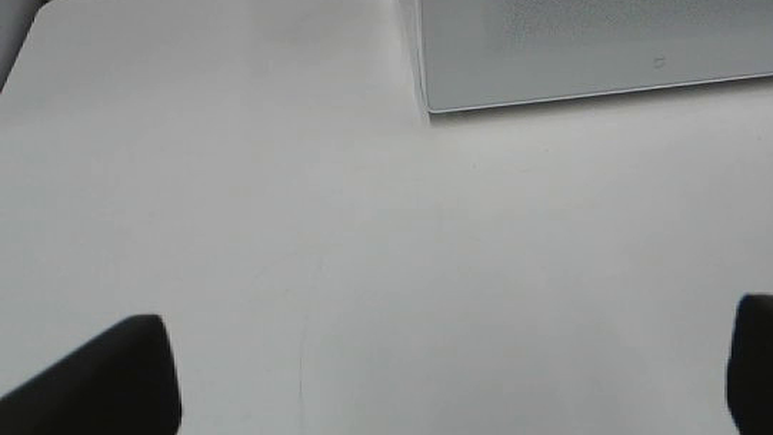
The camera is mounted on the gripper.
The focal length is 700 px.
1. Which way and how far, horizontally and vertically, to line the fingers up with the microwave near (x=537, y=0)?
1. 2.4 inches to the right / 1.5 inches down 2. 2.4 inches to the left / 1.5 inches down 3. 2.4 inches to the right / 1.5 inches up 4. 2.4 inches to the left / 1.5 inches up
3. 2.4 inches to the right / 1.5 inches up
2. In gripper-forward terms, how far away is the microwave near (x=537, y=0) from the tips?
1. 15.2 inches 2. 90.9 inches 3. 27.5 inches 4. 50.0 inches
1. 15.2 inches
